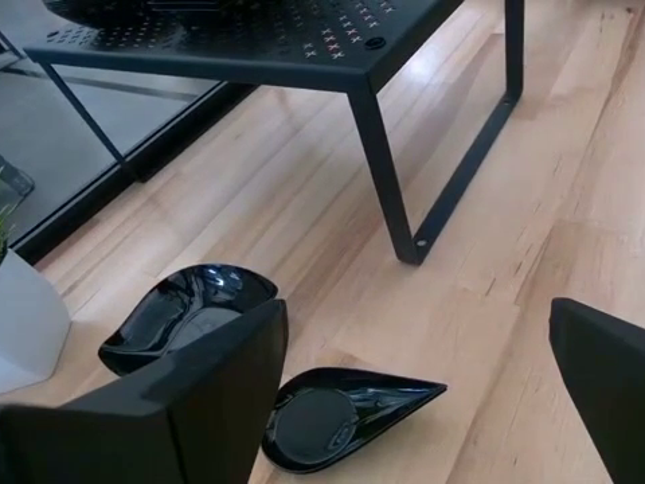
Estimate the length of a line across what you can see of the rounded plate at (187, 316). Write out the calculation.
Actual span ≈ 10.2 cm
Opposite edges: (98, 352), (250, 271)
Span in the image = √((250 - 98)² + (352 - 271)²) = 172 px
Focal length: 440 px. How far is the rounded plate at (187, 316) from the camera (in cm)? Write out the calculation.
Depth = focal length × actual span / span in the image = 440 × 10.2 / 172 = 26.1 cm
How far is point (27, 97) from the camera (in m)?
3.05
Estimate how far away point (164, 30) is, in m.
0.28
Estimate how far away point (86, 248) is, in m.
0.38
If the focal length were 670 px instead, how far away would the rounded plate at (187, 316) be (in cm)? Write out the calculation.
Depth = focal length × actual span / span in the image = 670 × 10.2 / 172 = 39.7 cm
